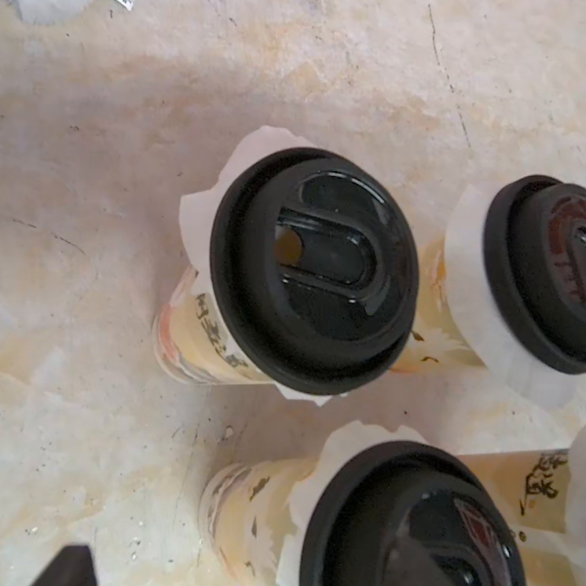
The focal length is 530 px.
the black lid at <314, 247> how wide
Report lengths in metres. Around 0.080 m across.
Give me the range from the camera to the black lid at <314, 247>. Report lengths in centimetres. I'd say 19.4 cm.
